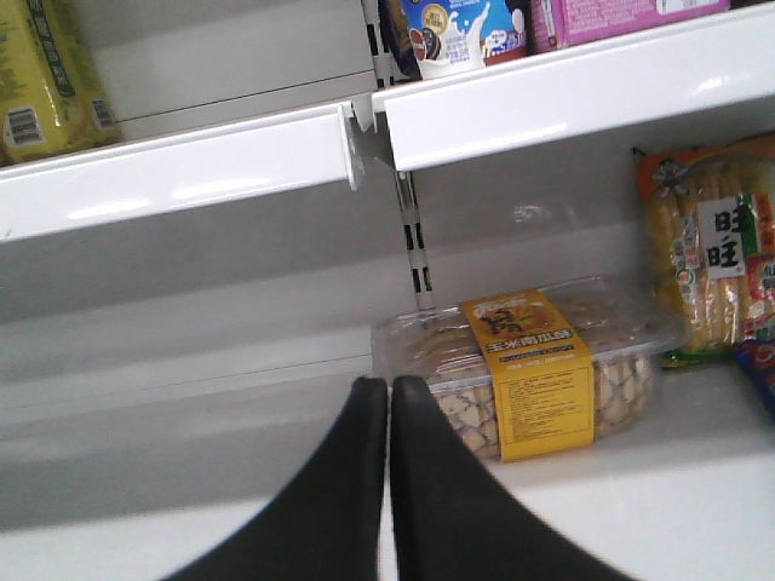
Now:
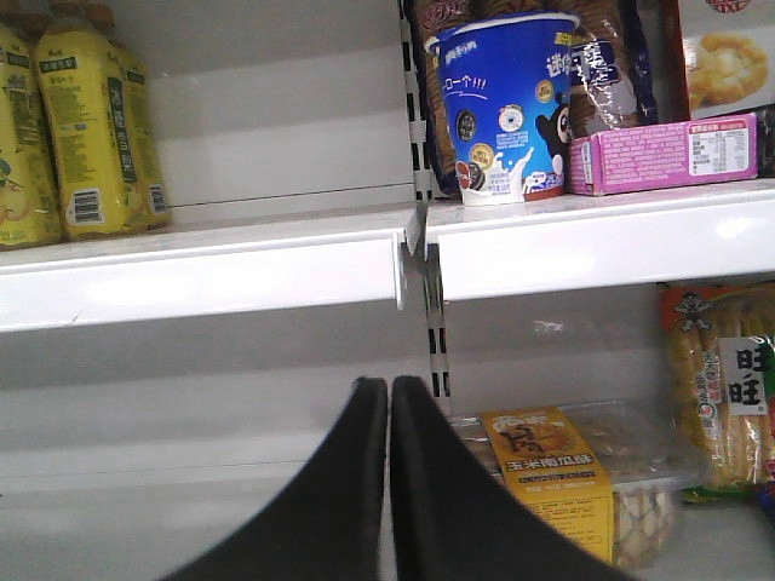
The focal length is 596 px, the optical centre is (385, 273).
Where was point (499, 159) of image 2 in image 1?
[454, 19]
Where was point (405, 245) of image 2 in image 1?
[354, 120]
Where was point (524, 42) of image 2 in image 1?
out of view
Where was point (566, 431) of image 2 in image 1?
[545, 310]
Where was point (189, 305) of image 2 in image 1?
[129, 207]
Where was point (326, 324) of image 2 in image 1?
[299, 231]
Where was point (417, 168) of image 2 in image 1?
[375, 53]
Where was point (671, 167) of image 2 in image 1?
[638, 6]
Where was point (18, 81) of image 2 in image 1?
out of view
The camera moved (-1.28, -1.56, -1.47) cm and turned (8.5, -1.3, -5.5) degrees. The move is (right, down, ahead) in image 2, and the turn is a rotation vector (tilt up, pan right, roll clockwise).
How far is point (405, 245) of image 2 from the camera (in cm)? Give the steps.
In image 1: (354, 120)
Lens distortion: small
Corrected for the turn = (354, 120) rotated by (-8.5, 1.3, 5.5) degrees = (378, 210)
Shift in y = 210 − 245 = -35 px
Pixels from centre = 210 − 273 = -63 px
Depth = (focal length × move down − pixels from centre × move ahead) ÷ shift = (596 × (-1.56) − (-63) × (-1.47)) ÷ (-35) = (-929.76 − 92.61) ÷ (-35) = -1022.37 ÷ (-35) = 29.2 cm
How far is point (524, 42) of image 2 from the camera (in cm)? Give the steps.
In image 1: out of view, so can't triangulate
Depth by eye ≈ 35.3 cm
